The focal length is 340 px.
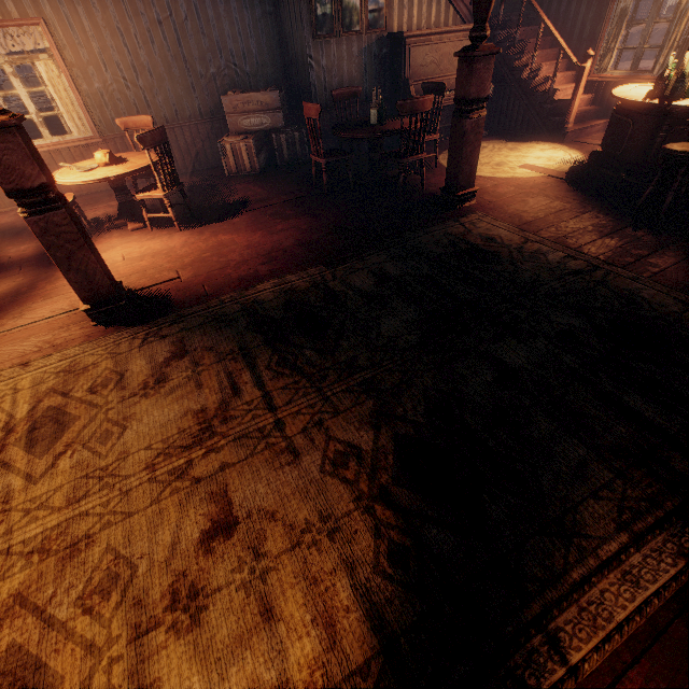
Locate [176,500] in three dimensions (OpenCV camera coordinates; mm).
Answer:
(-943, 870, 1928)

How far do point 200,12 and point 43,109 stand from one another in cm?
758

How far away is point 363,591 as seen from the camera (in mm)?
1535

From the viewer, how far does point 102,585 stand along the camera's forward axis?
5.41ft

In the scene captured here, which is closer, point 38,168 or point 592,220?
point 38,168

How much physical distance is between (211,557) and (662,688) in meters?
1.89

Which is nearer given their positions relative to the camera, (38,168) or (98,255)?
(38,168)

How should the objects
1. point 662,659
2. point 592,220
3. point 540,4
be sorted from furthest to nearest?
point 540,4
point 592,220
point 662,659

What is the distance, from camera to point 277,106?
6344mm

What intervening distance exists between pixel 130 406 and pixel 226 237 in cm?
286

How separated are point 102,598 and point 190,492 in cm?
55

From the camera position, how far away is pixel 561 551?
5.20ft

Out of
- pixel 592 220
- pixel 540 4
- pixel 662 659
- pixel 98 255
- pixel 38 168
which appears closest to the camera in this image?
pixel 662 659

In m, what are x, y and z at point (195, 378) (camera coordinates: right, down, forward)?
(-1.14, 0.26, 2.62)

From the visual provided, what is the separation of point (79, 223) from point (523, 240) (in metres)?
4.37

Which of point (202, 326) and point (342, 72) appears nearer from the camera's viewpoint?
point (202, 326)

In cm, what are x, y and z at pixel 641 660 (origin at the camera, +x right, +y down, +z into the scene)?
(115, 122, 133)

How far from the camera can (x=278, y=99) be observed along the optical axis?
6.28m

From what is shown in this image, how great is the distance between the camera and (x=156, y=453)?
2160 millimetres

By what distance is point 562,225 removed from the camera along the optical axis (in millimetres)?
4098

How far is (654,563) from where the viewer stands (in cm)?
154

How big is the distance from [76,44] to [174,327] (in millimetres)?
6038

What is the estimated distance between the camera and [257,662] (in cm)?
139
